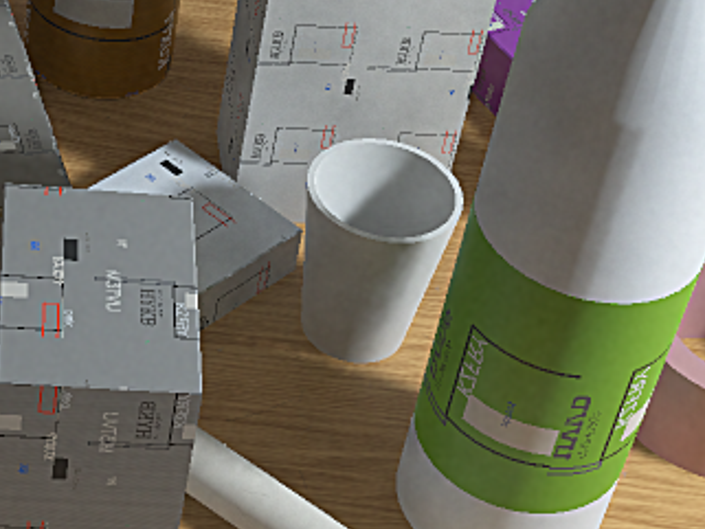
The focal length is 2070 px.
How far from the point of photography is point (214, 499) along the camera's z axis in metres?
0.819

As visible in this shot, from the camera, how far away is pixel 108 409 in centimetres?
65.7

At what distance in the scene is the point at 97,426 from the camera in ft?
2.173

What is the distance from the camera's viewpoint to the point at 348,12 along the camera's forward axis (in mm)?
895

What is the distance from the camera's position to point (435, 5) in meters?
0.900

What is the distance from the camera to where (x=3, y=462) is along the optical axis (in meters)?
0.670

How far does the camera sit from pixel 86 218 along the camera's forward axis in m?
0.707

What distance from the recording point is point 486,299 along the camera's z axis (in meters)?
0.758
